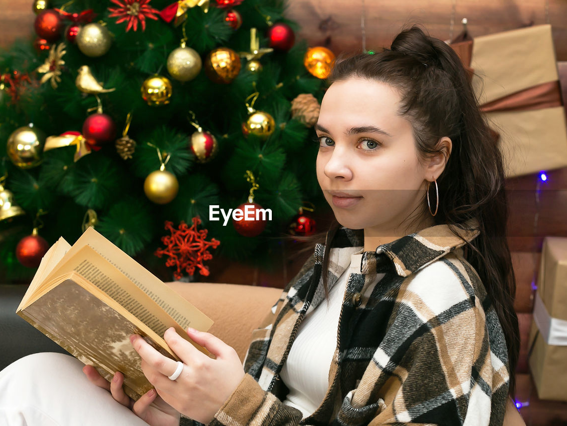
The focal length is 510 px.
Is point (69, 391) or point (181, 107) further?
point (181, 107)

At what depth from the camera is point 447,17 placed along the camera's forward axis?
145cm

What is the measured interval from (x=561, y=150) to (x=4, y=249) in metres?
1.41

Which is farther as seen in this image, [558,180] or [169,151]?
[558,180]

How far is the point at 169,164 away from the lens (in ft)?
3.67

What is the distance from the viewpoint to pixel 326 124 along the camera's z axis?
2.28ft

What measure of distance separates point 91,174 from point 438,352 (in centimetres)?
85

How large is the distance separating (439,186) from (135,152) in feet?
2.27

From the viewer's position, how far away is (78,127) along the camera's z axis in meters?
1.20

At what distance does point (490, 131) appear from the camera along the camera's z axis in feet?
2.77

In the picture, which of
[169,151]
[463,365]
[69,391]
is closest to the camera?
[463,365]

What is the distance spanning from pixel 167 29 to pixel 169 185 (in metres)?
0.34

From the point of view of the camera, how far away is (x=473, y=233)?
70cm

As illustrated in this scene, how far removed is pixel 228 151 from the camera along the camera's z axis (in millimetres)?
1223

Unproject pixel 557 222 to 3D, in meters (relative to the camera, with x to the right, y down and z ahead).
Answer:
(0.79, 0.03, 1.47)

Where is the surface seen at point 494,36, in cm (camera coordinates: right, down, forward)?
(53, -45, 130)

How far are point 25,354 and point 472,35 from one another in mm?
1372

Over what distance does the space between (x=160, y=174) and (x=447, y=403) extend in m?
0.74

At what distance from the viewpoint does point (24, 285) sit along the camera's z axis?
1.08 metres

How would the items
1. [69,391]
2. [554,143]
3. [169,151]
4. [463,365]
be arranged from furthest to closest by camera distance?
[554,143]
[169,151]
[69,391]
[463,365]

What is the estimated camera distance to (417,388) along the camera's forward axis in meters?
0.57

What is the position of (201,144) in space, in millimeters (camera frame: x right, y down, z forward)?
(-178, -150, 1126)

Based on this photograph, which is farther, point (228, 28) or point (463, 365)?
point (228, 28)
